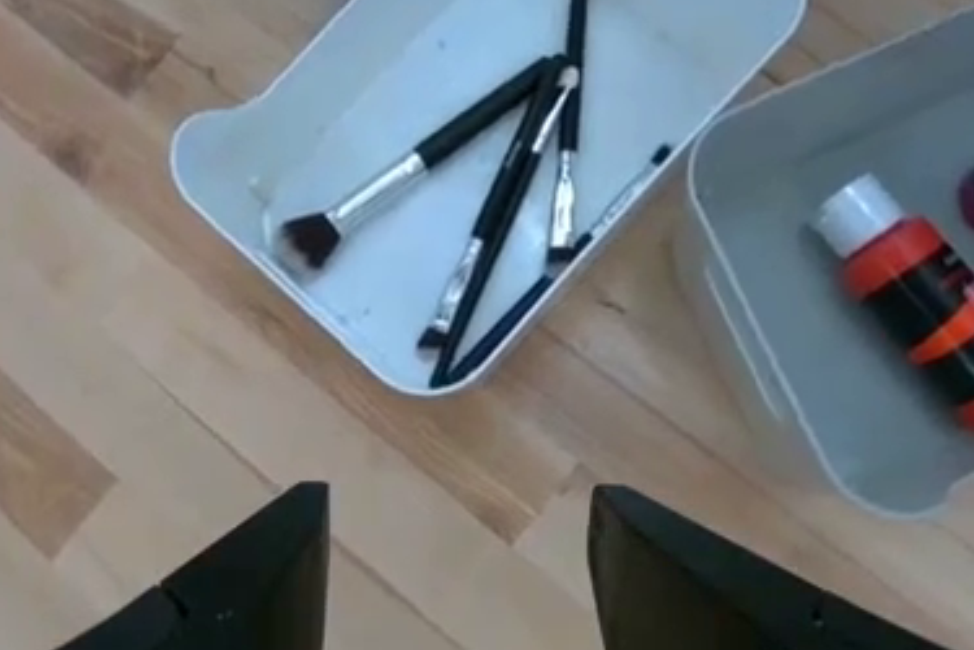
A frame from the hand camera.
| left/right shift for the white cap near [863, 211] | 16.6 cm right |
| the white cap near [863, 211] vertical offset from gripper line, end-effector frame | 0.3 cm up |
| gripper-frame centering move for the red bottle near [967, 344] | 19.4 cm right; 3.8 cm down |
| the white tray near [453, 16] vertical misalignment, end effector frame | 7.3 cm up |
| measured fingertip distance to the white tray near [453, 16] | 31.5 cm |
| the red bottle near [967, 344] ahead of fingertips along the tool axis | 18.3 cm |
